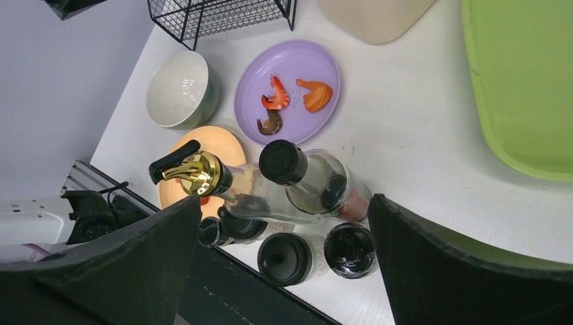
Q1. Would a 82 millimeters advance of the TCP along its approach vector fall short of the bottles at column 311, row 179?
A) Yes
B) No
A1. B

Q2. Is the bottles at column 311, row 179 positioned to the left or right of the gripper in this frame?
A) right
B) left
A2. A

